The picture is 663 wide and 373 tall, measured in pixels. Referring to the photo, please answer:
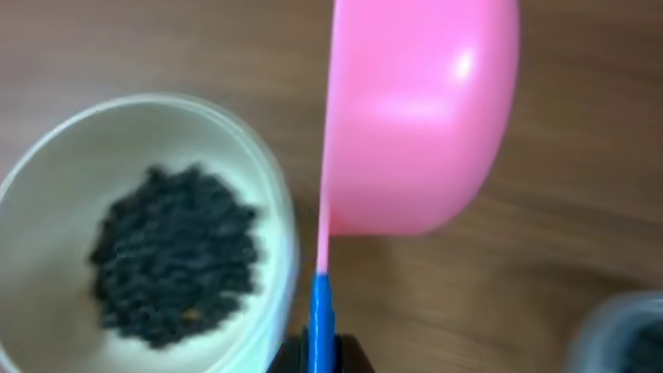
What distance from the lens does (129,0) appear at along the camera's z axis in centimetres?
39.5

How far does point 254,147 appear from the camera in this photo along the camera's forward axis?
0.235m

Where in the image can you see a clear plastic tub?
[596,338]

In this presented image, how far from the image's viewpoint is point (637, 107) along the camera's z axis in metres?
0.332

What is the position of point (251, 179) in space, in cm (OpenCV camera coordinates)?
(-5.0, -0.4, 26.3)

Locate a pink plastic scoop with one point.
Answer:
(423, 95)

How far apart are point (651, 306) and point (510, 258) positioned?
0.303ft

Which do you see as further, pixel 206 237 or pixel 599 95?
pixel 599 95

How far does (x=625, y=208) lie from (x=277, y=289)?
26.0 cm

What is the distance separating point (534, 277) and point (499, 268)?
0.025m

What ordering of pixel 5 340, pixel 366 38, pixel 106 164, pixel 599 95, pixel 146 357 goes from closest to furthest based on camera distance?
pixel 366 38 < pixel 5 340 < pixel 146 357 < pixel 106 164 < pixel 599 95

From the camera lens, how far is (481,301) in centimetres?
29.6

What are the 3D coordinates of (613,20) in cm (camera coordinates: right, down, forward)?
(23.2, -13.6, 35.5)

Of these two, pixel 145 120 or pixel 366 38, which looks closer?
pixel 366 38

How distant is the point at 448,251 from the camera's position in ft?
1.009

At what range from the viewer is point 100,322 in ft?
0.848

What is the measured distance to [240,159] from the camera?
0.255 meters

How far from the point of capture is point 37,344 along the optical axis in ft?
0.721

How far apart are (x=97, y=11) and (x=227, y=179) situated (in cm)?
24.7
